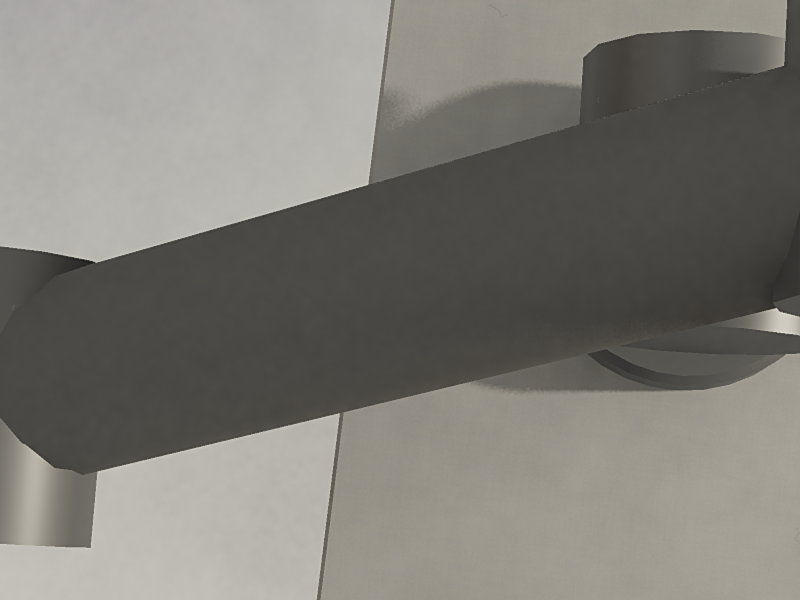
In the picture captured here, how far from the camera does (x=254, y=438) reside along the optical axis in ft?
5.611

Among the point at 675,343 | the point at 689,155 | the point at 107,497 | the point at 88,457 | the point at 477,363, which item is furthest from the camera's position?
the point at 107,497

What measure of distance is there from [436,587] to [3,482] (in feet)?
0.736

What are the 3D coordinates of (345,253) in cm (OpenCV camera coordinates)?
(-1.9, -1.6, 66.4)

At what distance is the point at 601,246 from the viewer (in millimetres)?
628

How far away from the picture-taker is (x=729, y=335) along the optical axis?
72.7 cm

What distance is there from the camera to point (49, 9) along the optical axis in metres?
1.773

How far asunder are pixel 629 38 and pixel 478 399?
0.668ft

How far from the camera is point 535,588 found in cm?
85.0

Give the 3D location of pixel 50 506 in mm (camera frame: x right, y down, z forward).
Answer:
(-133, 79, 726)

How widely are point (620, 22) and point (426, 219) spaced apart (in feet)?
0.862

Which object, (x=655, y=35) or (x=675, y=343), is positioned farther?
(x=675, y=343)

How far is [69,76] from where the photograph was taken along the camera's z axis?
1764mm

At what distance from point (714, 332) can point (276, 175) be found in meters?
1.052

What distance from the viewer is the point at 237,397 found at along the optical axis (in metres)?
0.689

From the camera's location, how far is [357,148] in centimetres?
173.7

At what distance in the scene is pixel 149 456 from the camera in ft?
2.392

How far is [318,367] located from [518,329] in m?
0.074

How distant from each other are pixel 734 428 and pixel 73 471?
30.0 cm

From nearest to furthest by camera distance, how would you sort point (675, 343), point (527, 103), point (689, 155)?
point (689, 155), point (675, 343), point (527, 103)

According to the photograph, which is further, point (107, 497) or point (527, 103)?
point (107, 497)

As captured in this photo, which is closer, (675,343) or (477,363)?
(477,363)

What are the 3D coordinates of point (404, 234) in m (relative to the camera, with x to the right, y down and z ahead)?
(0.002, -0.023, 0.656)
